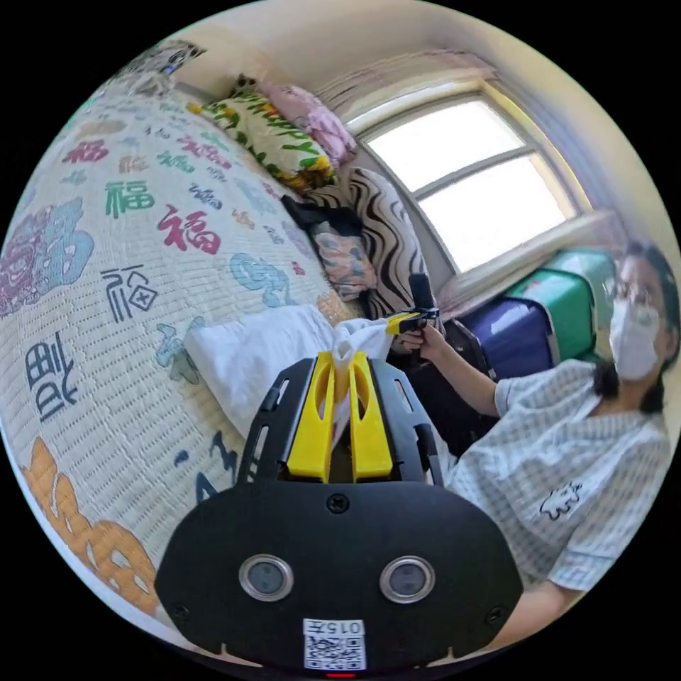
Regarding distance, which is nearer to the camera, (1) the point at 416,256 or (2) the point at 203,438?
(2) the point at 203,438

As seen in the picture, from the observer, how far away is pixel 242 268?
276 millimetres

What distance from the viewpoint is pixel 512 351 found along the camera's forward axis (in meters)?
0.58

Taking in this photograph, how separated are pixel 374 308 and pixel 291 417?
648 millimetres

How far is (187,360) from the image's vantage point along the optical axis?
0.528ft

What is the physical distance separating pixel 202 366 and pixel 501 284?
117.9 cm

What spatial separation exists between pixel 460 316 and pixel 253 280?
35.88 inches

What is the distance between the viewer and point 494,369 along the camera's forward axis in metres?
0.62

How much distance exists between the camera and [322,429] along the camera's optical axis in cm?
7.4

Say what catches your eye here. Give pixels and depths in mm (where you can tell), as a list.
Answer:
- white t-shirt (255, 355)
- cream bedspread (142, 234)
- bed (106, 299)
- zebra-striped cushion (386, 227): 664 mm

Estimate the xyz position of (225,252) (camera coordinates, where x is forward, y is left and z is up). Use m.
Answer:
(0.256, 0.182, 0.148)

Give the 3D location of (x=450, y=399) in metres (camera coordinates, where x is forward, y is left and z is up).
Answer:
(0.665, -0.394, -0.189)

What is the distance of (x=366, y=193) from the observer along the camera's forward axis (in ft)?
2.29

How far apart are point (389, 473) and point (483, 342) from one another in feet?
2.56

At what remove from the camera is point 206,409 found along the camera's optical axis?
0.16 meters

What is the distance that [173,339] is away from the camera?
0.15 meters

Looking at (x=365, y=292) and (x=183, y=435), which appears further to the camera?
(x=365, y=292)

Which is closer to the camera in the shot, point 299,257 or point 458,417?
point 299,257
